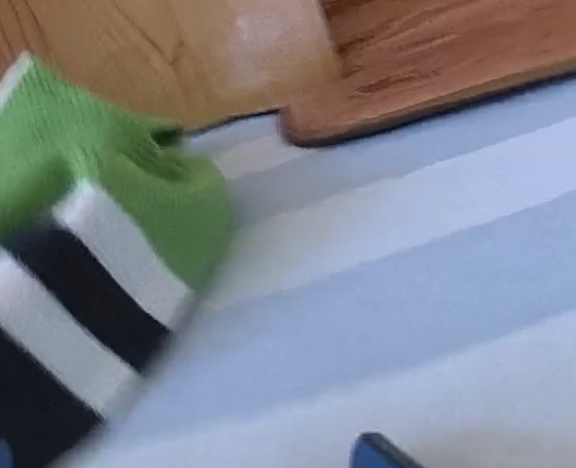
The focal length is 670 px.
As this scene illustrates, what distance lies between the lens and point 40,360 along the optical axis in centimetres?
22.9

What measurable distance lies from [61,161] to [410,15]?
229 millimetres

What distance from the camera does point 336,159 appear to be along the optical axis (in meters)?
0.374

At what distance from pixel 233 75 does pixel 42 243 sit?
20.7 centimetres

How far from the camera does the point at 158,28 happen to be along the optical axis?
15.34 inches

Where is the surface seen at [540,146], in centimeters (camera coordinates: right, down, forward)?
(12.9, -4.6, 32.3)

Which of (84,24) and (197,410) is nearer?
(197,410)

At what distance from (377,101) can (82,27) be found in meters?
0.182

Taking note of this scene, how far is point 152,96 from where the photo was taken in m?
0.411

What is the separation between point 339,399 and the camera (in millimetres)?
229

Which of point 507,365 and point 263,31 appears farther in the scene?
point 263,31

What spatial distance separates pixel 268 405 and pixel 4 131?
0.148 metres

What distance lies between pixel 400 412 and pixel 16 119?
0.183 meters

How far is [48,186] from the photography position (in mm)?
245

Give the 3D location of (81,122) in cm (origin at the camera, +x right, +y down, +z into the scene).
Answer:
(-8.2, -4.6, 25.9)

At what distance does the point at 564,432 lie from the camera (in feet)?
0.620

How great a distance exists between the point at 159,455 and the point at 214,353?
0.051m

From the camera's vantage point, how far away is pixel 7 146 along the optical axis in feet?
0.809

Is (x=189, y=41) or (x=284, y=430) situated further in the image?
(x=189, y=41)

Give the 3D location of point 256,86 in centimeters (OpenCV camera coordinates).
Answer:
(-1.8, -9.0, 40.5)

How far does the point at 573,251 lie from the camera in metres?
0.255
